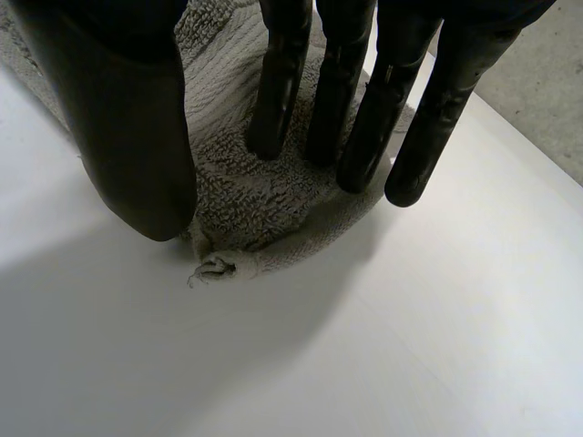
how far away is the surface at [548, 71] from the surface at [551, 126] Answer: It's about 78 mm.
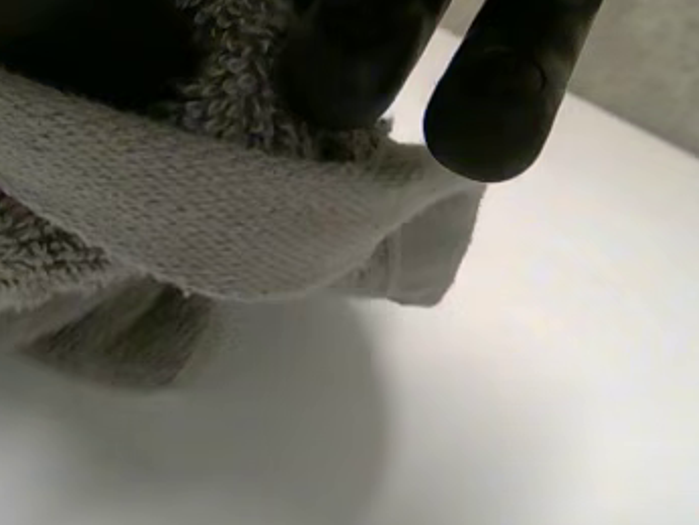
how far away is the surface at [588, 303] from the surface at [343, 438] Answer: It's about 183 mm.
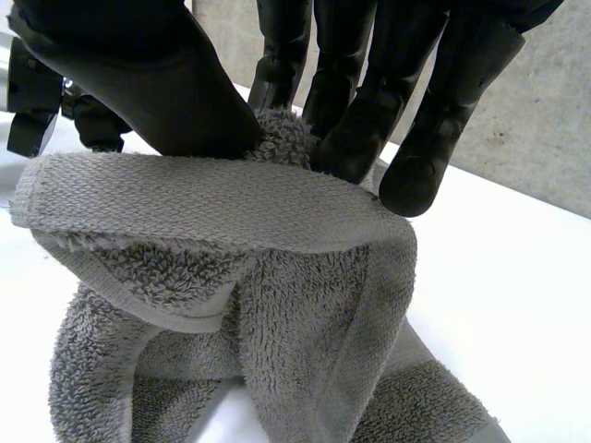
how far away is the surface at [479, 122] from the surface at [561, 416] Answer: It's about 457 mm.
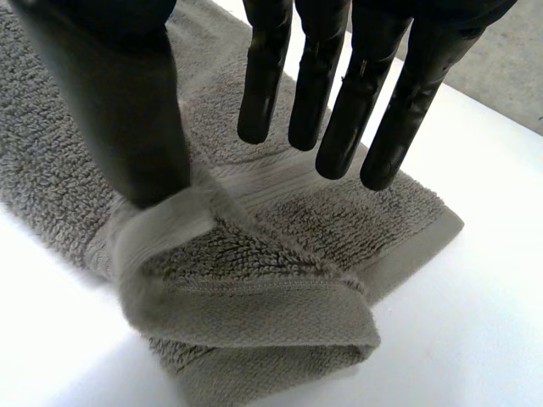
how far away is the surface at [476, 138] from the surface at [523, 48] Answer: It's about 161 mm.
